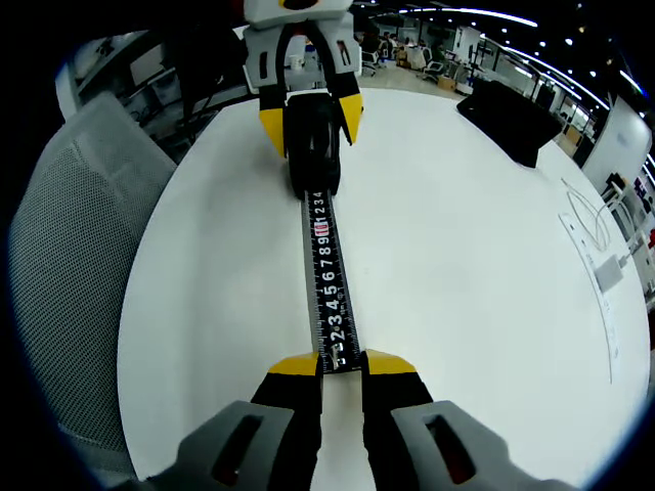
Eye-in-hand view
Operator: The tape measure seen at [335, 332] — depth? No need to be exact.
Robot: 5 in
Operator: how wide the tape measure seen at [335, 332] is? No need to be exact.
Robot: 1 in
